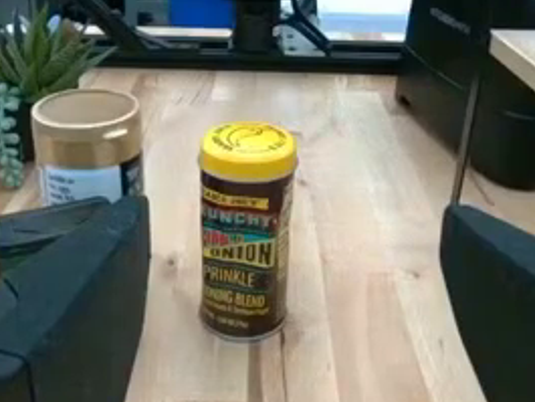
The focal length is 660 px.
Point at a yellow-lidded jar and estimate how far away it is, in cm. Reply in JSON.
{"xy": [247, 150], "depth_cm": 31.5}
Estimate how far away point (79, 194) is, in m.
0.342
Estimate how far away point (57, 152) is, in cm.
33.7
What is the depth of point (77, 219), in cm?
30.5
